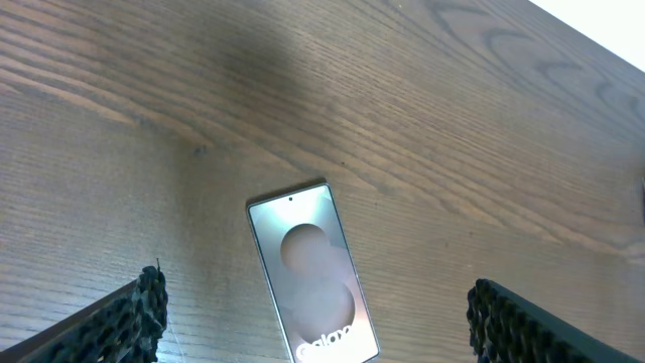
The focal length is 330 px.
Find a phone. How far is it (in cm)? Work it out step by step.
Position in the image: (309, 271)
Endpoints: (271, 293), (353, 267)
Span in pixels = sqrt((353 - 271)**2 + (293 - 267)**2) = 86 px
True span ~ 7.7 cm
Distance = focal length * true span / span in pixels = 330 * 7.7 / 86 = 29.5 cm
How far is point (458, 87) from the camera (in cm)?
40.2
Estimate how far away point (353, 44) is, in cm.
34.9
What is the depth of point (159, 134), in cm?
26.1
